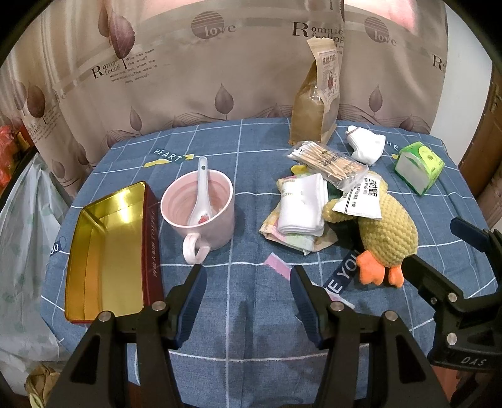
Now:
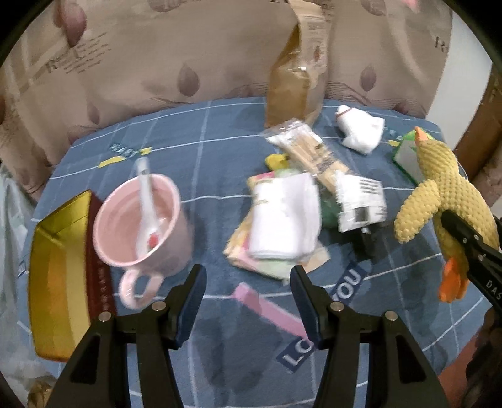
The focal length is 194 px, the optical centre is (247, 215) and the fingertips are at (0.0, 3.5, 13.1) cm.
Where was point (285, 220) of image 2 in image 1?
[303, 206]
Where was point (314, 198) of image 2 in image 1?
[324, 190]
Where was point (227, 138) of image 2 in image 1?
[259, 151]
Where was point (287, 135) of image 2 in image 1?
[307, 150]
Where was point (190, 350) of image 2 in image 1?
[228, 306]
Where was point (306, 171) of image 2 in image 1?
[318, 173]
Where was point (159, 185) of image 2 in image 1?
[214, 178]
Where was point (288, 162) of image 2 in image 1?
[307, 170]
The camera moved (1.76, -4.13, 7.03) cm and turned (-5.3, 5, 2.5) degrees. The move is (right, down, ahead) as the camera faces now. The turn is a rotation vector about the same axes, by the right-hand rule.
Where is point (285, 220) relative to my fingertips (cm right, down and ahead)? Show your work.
Same point in image 1: (303, 206)
Lens distortion: small
With the camera's turn undone = (303, 206) rotated by (5.3, -5, -2.5) degrees = (285, 186)
Shift in y = 186 - 220 = -34 px
Pixels from centre = 186 - 215 = -29 px
Depth = (focal length × move down - pixels from centre × move ahead) / shift = (194 × (-4.13) - (-29) × 7.03) / (-34) = (-801.22 - (-203.87)) / (-34) = -597.35 / (-34) = 17.6 cm
Right of the camera = (x - centre x) × depth / focal length = (285 - 247) × 17.6 / 194 = 3.4 cm
Down from the camera = (y - centre y) × depth / focal length = (220 - 215) × 17.6 / 194 = 0.5 cm
From the fingertips = (right, down, depth) - fingertips = (3.4, 0.5, 17.6) - (0.0, 3.5, 13.1) = (3.4, -3.0, 4.5) cm
If I closed now, would that point be between the fingertips? no
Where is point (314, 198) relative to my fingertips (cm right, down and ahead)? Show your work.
Same point in image 1: (324, 190)
Lens distortion: small
With the camera's turn undone = (324, 190) rotated by (5.3, -5, -2.5) degrees = (305, 170)
Shift in y = 170 - 198 = -28 px
Pixels from centre = 170 - 215 = -45 px
Depth = (focal length × move down - pixels from centre × move ahead) / shift = (194 × (-4.13) - (-45) × 7.03) / (-28) = (-801.22 - (-316.35)) / (-28) = -484.87 / (-28) = 17.3 cm
Right of the camera ≈ 6.2 cm
Down from the camera ≈ -1.6 cm
From the fingertips = (right, down, depth) - fingertips = (6.2, -1.6, 17.3) - (0.0, 3.5, 13.1) = (6.2, -5.1, 4.2) cm
If I closed now, would that point be between the fingertips? no
